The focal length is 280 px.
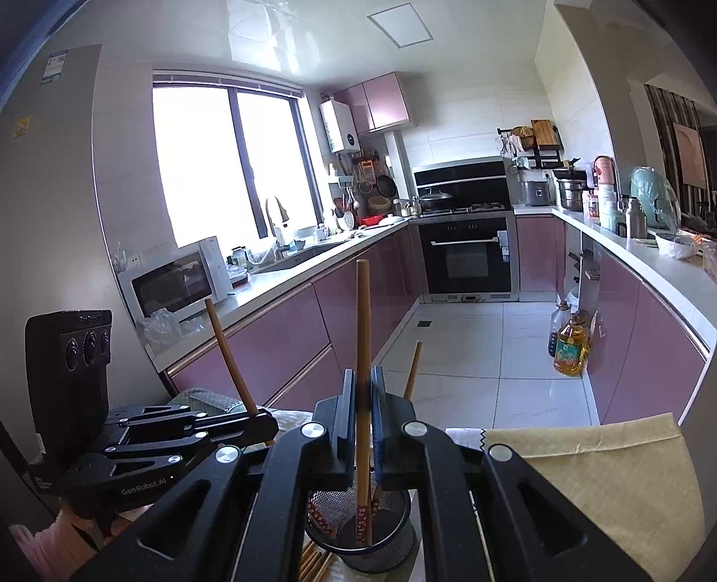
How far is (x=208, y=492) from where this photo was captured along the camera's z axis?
4.9 centimetres

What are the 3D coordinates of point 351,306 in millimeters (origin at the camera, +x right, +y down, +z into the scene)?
(-48, -16, 1477)

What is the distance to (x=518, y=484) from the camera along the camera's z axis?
0.052m

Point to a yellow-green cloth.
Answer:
(605, 470)

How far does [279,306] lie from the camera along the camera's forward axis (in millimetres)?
1017

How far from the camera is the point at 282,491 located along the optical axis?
0.054 meters

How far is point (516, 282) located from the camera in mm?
2032

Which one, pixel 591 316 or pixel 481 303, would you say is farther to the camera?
pixel 481 303

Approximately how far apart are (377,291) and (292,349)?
0.844 m

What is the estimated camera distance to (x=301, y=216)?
218.6cm

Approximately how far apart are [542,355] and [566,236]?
83.1 cm

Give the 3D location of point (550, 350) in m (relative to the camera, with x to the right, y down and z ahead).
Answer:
(1.165, 0.246, 1.375)

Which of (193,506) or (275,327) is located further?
(275,327)

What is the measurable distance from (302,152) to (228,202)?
990 mm

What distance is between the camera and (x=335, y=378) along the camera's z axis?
131.7 cm

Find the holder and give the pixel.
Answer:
(390, 551)

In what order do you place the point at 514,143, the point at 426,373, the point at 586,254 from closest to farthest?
the point at 586,254
the point at 426,373
the point at 514,143

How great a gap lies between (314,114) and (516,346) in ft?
8.160

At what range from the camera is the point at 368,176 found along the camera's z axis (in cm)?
255.0
